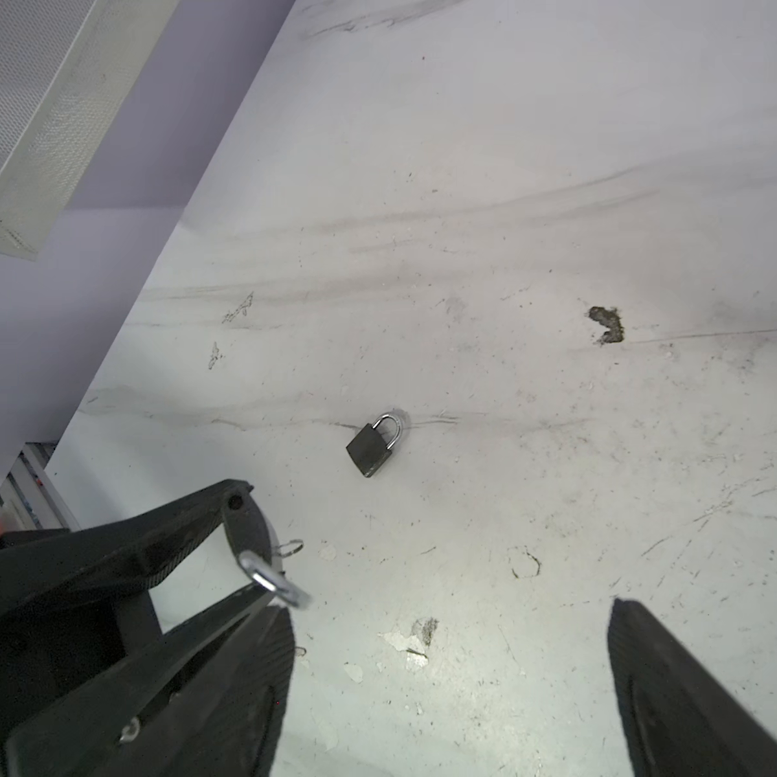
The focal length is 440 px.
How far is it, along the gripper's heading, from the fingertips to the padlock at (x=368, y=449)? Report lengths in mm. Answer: roughly 233 mm
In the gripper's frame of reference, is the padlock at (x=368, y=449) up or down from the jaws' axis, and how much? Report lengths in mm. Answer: down: 123 mm
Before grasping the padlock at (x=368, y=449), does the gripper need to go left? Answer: yes
